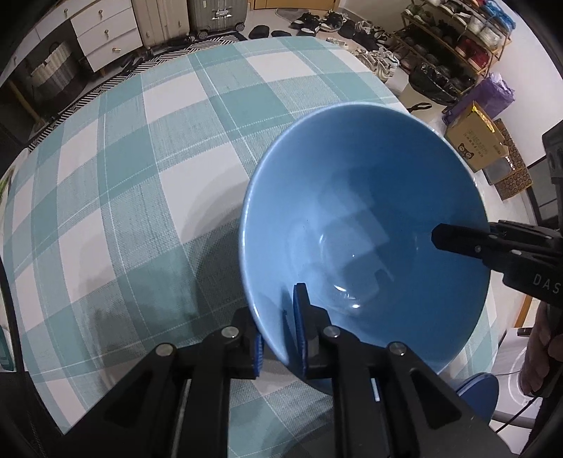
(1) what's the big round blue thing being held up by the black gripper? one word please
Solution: bowl
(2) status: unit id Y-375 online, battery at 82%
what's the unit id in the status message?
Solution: the unit id is Y-375.
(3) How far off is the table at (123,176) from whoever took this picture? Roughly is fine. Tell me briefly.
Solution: Somewhere near 17 cm.
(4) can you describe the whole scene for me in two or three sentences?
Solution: a blue bowl is held on its side by black grippers above a table covered in a green and white checkered cloth. a person's hand is at the right edge, near part of another blue item. in the background there are shoes on the floor, a shoe rack, a cardboard box and some white drawers.
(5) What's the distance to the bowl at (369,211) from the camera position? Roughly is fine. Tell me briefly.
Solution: Around 16 cm.
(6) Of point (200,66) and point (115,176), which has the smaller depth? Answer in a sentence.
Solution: Point (115,176) is nearer.
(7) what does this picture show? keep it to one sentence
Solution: black grippers are holding a blue bowl tilted on its side over a table with a green and white checkered cloth.
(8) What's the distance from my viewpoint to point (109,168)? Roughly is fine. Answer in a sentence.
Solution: It's roughly 17 cm from the lens.
